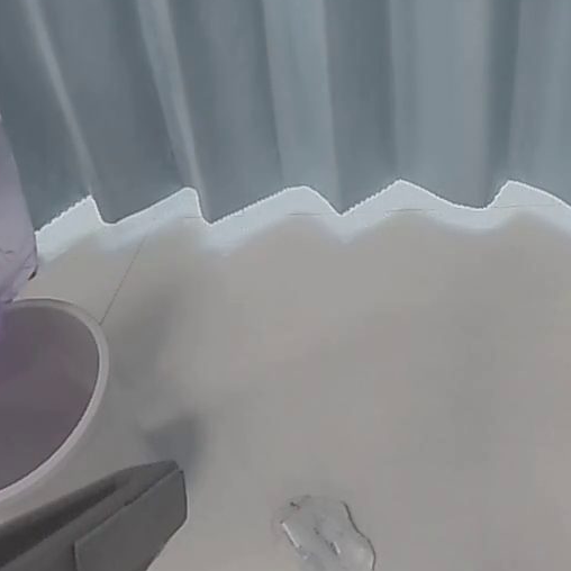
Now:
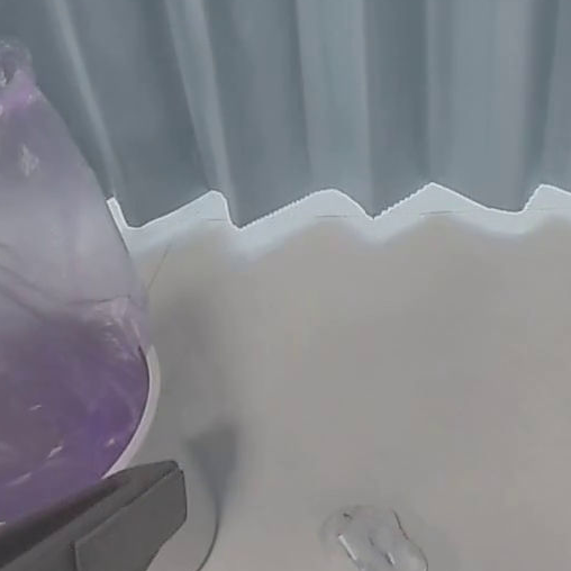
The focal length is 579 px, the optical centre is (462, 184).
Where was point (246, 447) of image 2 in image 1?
[209, 440]
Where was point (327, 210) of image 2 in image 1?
[297, 207]
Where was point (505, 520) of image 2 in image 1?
[454, 514]
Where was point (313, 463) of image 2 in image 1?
[269, 455]
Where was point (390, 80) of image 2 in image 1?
[354, 78]
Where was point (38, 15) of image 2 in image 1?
[14, 17]
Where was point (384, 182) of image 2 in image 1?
[351, 179]
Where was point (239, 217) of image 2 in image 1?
[211, 213]
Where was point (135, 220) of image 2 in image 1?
[110, 217]
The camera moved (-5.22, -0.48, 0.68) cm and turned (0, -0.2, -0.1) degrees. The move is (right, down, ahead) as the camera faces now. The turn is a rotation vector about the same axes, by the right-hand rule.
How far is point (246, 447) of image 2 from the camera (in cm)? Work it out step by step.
In image 1: (209, 440)
Lens distortion: too large to triangulate
Depth ≈ 62.4 cm
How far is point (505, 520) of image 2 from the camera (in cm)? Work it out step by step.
In image 1: (454, 514)
Lens distortion: too large to triangulate
Depth ≈ 55.4 cm
